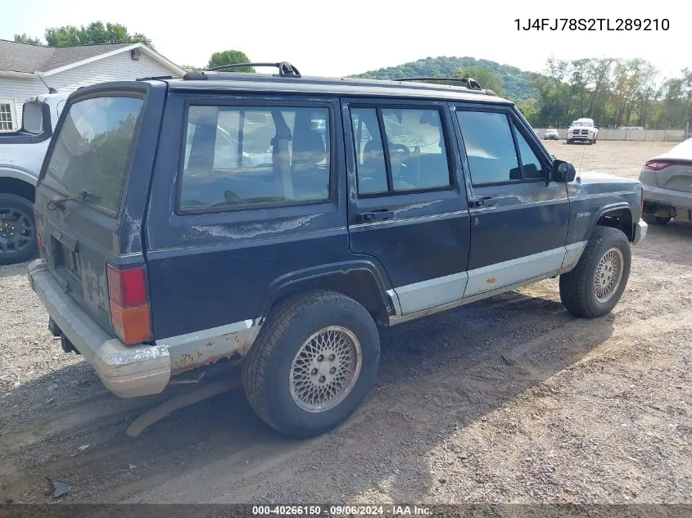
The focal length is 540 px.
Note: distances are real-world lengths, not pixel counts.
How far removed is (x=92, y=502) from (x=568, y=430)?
2754 millimetres

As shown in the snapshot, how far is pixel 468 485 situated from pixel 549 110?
76410mm

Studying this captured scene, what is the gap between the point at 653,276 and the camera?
6727mm

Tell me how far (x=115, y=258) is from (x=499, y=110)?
307 cm

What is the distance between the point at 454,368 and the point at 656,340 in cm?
195

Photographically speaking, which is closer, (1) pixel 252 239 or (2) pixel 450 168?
(1) pixel 252 239

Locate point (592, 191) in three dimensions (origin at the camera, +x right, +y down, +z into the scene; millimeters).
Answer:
(2204, -601, 4863)

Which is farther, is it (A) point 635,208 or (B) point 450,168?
(A) point 635,208

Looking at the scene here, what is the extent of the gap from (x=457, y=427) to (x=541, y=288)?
3.24 m

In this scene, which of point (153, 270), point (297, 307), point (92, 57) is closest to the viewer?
point (153, 270)

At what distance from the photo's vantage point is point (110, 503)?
2738 millimetres

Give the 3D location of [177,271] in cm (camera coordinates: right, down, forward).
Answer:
(-83, 6, 268)

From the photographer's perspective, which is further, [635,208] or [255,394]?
[635,208]

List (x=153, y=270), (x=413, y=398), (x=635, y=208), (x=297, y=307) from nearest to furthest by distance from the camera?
1. (x=153, y=270)
2. (x=297, y=307)
3. (x=413, y=398)
4. (x=635, y=208)

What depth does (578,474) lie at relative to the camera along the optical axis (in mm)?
2986

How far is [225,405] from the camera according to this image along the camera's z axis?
12.0 feet

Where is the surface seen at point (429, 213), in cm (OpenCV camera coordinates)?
(56, -31, 366)

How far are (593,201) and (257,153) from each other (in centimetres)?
327

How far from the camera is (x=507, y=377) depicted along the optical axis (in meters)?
4.08

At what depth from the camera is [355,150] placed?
3.36 meters

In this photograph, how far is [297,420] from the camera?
10.4ft

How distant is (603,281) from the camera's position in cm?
523

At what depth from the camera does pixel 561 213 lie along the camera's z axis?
180 inches
